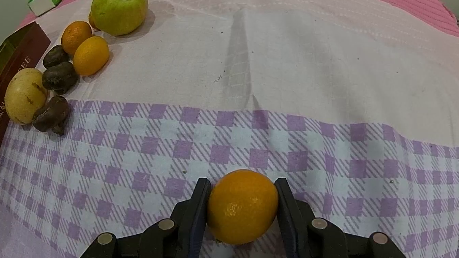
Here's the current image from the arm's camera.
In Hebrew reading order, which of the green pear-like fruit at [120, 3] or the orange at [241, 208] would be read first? The orange.
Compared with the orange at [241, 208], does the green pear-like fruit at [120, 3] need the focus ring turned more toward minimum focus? No.
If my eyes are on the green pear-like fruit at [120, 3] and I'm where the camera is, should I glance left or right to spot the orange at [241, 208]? Right.
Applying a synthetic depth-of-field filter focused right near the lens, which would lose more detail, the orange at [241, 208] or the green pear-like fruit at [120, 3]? The green pear-like fruit.
